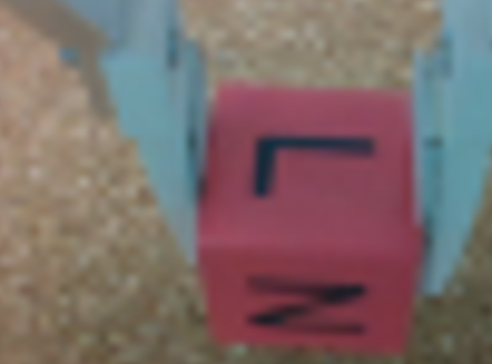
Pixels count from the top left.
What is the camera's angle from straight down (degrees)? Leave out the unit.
37
